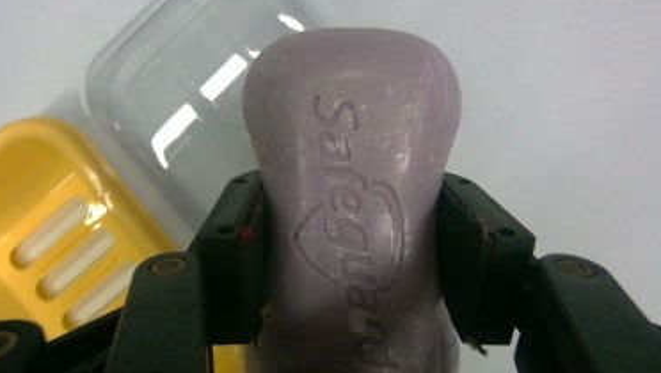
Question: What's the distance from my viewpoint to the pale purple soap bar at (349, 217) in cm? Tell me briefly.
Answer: Close to 7.0 centimeters.

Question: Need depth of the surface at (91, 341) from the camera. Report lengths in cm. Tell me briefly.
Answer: The depth is 6.3 centimeters.

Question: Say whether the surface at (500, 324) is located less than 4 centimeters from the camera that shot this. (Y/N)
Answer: N.

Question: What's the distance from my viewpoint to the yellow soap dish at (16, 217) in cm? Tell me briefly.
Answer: That's 15.3 centimeters.

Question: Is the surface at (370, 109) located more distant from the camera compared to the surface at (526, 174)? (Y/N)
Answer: N.

